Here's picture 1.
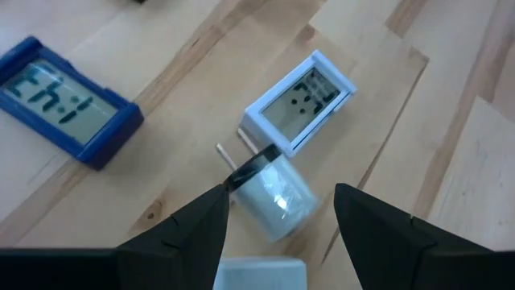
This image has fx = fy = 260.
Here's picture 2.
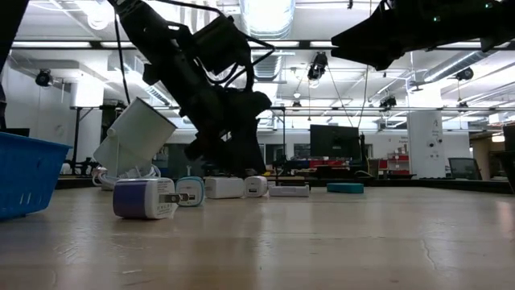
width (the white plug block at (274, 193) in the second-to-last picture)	1.3 inches
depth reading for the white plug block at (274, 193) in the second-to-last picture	4.3 inches
